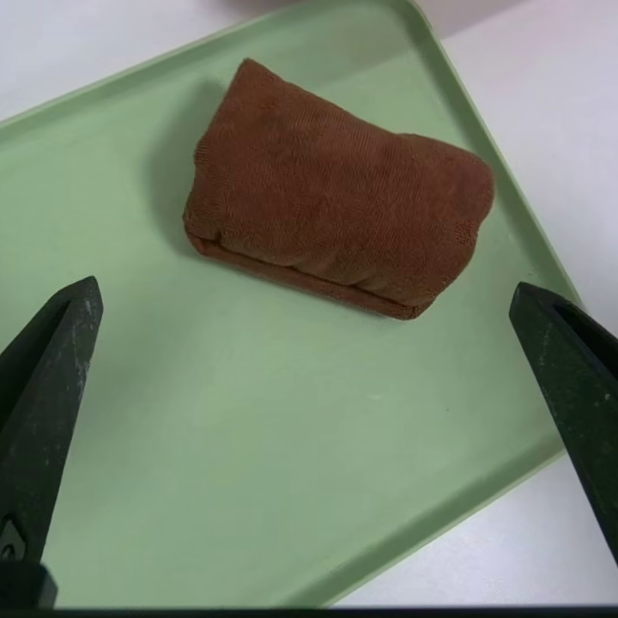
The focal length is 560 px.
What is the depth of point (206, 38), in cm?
28.1
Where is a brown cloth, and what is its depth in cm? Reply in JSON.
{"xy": [336, 204], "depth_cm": 22.5}
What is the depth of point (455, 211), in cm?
22.9
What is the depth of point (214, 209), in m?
0.231
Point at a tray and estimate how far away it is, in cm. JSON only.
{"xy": [306, 427], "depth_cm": 27.1}
